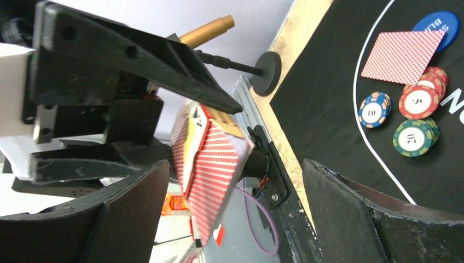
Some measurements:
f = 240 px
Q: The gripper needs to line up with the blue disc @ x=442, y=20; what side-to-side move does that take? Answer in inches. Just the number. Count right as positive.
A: 9.3
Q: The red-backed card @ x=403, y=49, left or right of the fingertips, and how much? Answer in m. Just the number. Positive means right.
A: 0.214
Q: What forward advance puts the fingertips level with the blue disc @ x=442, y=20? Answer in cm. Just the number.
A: 19.4
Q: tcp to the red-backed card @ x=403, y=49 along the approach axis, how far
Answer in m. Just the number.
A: 0.200
